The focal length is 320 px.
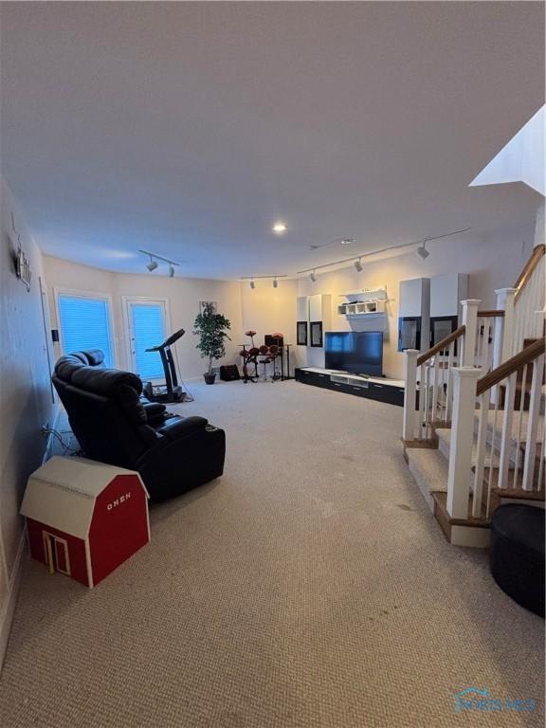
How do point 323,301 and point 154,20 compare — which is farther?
point 323,301

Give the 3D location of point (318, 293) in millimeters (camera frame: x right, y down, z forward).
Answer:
(1065, -1636, 7387)

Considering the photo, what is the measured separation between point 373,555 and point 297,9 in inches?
103

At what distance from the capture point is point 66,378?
2555mm

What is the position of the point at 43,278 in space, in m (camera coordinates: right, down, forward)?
(-3.43, -1.28, 4.75)

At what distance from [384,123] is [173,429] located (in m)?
2.48

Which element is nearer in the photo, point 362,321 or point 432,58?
point 432,58

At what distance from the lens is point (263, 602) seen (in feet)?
5.25

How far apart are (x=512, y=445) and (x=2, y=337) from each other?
11.3 ft

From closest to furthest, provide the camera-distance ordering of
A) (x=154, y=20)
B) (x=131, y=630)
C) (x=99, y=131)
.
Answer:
(x=154, y=20) < (x=131, y=630) < (x=99, y=131)

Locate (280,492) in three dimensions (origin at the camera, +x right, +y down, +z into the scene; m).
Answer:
(0.06, 1.06, 2.63)

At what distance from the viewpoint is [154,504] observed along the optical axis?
8.19 ft

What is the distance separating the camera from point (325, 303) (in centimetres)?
703

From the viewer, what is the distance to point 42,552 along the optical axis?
1.88m

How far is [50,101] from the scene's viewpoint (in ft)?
5.45

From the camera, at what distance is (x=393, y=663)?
131cm

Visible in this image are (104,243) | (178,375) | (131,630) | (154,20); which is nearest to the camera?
(154,20)

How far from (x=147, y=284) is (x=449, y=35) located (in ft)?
21.8

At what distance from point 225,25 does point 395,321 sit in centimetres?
518

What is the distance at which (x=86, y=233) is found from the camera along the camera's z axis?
3934 millimetres

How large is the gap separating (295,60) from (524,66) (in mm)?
1071

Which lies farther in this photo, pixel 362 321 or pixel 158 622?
pixel 362 321

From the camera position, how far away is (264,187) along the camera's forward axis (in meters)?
2.73
